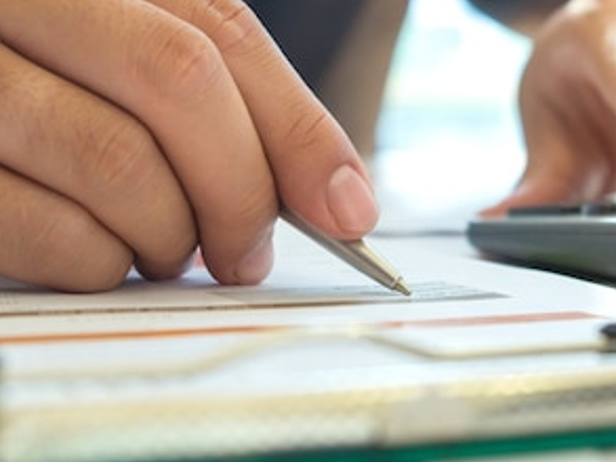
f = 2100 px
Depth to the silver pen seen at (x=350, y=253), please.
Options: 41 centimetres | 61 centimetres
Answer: 41 centimetres
